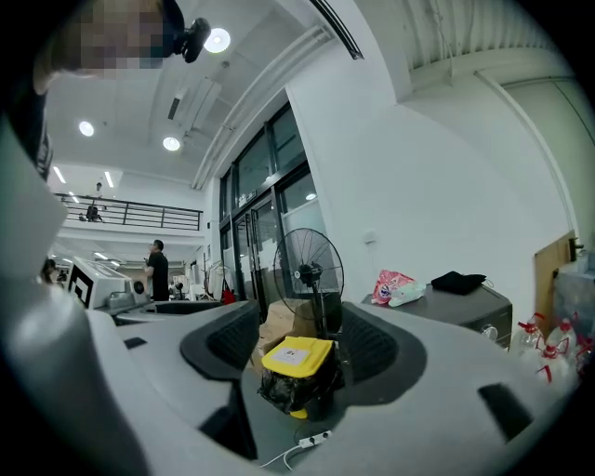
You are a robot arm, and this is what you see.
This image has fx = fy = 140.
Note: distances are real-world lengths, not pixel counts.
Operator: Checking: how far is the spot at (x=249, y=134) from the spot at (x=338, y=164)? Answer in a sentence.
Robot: As the crow flies, the spot at (x=249, y=134) to the spot at (x=338, y=164) is 321 centimetres.
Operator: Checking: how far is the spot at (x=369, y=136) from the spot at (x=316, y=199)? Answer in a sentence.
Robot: As the crow flies, the spot at (x=369, y=136) to the spot at (x=316, y=199) is 102 centimetres.
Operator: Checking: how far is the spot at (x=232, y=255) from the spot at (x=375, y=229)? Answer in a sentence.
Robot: As the crow flies, the spot at (x=232, y=255) to the spot at (x=375, y=229) is 316 centimetres.
